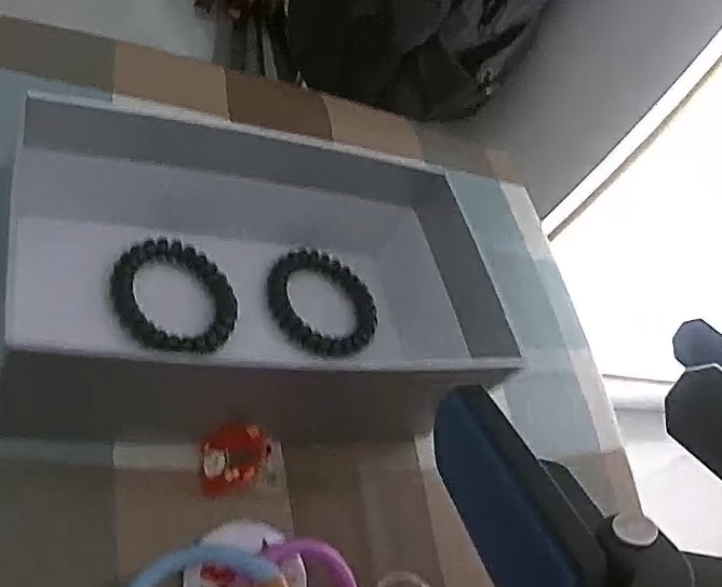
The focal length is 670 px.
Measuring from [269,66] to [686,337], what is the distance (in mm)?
978

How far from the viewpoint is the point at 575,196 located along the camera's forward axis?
54.6 centimetres

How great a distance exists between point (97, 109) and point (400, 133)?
235mm

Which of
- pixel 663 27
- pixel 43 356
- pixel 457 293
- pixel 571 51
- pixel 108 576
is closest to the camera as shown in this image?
pixel 43 356

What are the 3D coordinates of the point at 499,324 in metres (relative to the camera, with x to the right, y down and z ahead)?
(0.055, 0.013, 0.257)

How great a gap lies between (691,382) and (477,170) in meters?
0.31

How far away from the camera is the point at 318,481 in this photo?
24.4 cm

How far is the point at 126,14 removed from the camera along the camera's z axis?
1.01m

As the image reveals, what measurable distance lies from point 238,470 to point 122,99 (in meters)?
0.19

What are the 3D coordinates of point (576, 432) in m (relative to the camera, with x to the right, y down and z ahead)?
(0.117, 0.074, 0.339)

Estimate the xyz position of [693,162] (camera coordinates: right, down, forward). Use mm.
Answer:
(304, -103, 536)

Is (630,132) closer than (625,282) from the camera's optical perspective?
Yes

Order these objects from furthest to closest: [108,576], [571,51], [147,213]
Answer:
[571,51] > [147,213] > [108,576]

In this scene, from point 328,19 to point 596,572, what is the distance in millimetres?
602

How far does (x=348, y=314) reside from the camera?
0.30 m

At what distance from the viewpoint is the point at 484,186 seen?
1.389 ft

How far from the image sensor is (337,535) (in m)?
0.24

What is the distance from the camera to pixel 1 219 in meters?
0.23

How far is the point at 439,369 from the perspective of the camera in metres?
0.22

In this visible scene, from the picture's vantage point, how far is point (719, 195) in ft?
1.95

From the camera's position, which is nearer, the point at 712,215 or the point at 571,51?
the point at 571,51

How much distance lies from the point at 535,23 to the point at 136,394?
1.720ft

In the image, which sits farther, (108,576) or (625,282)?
(625,282)
